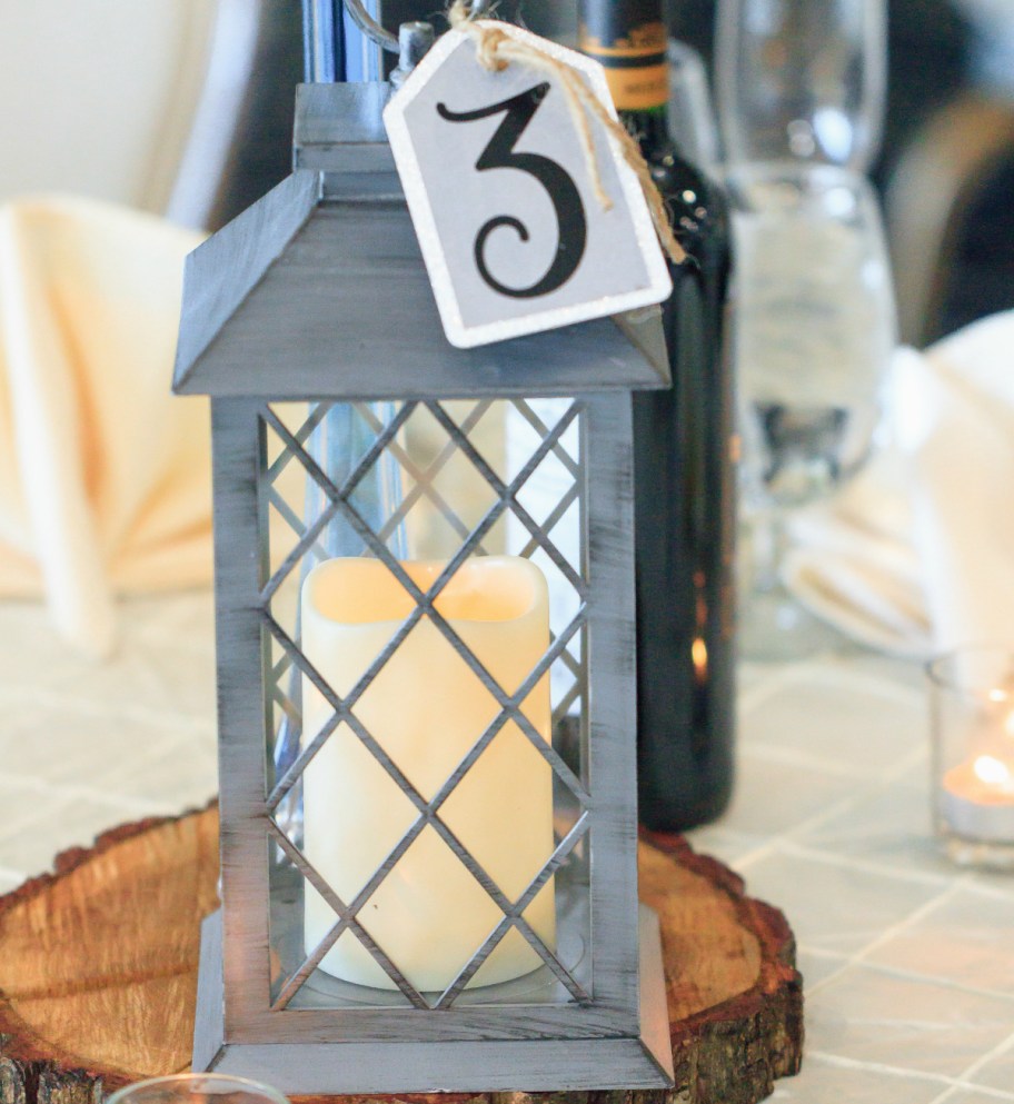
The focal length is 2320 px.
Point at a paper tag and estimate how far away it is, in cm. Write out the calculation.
Position in the image: (517, 196)
Edges: (435, 47), (586, 318)
Size in the image = √((586 − 435)² + (318 − 47)²) = 310 px
Actual size ≈ 8.4 cm
Depth = focal length × actual size / size in the image = 2320 × 8.4 / 310 = 62.9 cm
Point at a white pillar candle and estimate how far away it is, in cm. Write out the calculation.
Position in the image: (428, 753)
Edges: (425, 563), (431, 990)
Size in the image = √((431 − 425)² + (990 − 563)²) = 427 px
Actual size ≈ 12.7 cm
Depth = focal length × actual size / size in the image = 2320 × 12.7 / 427 = 69.0 cm
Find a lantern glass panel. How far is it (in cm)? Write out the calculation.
Position in the image: (427, 700)
Edges: (423, 403), (431, 1003)
Size in the image = √((431 − 423)² + (1003 − 403)²) = 600 px
Actual size ≈ 18.0 cm
Depth = focal length × actual size / size in the image = 2320 × 18.0 / 600 = 69.6 cm
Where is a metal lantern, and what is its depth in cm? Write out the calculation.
Position in the image: (416, 660)
Edges: (346, 85), (463, 1088)
Size in the image = √((463 − 346)² + (1088 − 85)²) = 1010 px
Actual size ≈ 29.7 cm
Depth = focal length × actual size / size in the image = 2320 × 29.7 / 1010 = 68.2 cm
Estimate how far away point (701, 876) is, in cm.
84.1
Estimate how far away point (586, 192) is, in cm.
62.9
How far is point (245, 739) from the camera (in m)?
0.668
